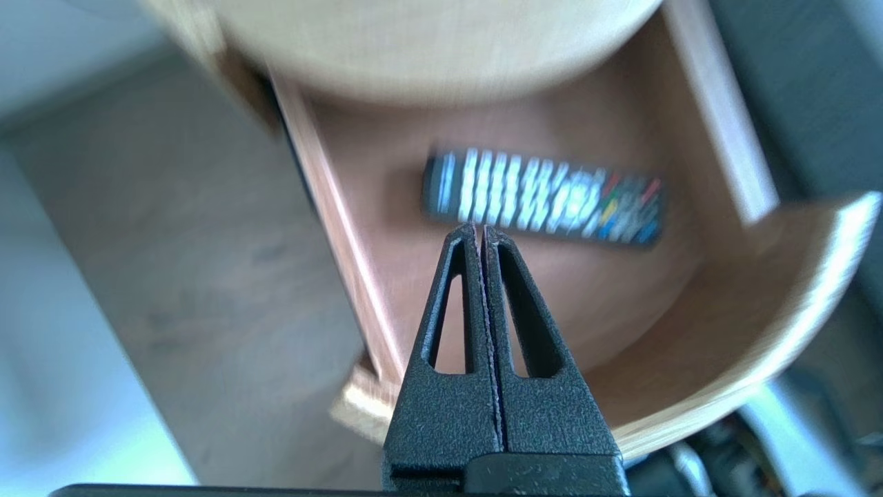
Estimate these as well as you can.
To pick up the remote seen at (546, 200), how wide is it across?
About 5.6 cm.
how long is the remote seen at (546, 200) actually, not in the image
About 18.7 cm.
